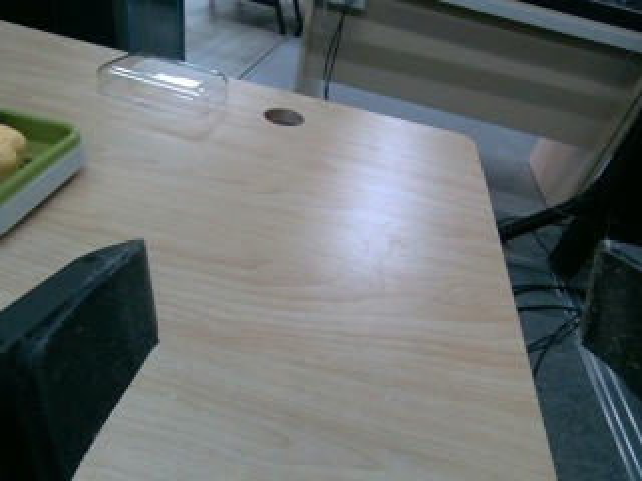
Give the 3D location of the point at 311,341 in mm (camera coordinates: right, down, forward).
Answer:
(-5, 65, 281)

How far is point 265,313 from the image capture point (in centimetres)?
29.3

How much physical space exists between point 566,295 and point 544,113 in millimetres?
614

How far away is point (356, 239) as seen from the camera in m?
0.37

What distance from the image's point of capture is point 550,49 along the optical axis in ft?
4.19

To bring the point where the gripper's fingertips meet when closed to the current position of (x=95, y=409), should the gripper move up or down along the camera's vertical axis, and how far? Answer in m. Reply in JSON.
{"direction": "down", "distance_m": 0.020}

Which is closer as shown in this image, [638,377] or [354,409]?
[638,377]

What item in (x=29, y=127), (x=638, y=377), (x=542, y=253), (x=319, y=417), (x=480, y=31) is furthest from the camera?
(x=542, y=253)

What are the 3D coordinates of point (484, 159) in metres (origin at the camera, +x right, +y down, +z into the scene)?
(0.788, -0.391, 2.054)

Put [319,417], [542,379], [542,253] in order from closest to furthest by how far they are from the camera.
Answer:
1. [319,417]
2. [542,379]
3. [542,253]

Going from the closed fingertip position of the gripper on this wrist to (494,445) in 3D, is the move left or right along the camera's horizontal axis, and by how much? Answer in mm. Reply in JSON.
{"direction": "right", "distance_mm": 83}

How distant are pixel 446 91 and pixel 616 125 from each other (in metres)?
0.57

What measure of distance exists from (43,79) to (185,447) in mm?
486

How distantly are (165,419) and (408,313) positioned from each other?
17.0cm

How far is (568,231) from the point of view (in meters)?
1.39

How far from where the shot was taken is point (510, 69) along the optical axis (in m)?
1.34

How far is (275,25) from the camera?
10.523 ft

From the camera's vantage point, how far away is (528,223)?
138.6 centimetres

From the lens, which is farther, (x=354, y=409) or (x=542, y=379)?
(x=542, y=379)

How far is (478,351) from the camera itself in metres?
0.29

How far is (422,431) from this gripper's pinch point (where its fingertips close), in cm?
17.0

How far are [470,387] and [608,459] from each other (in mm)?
1031

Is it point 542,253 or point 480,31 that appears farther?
point 542,253

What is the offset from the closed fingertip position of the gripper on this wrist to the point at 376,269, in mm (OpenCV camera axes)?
(29, 17, 233)

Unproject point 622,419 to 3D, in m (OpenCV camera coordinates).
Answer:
(0.782, 0.466, 1.080)

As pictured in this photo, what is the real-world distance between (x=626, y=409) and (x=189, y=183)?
127.0 centimetres

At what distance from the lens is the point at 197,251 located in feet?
1.08
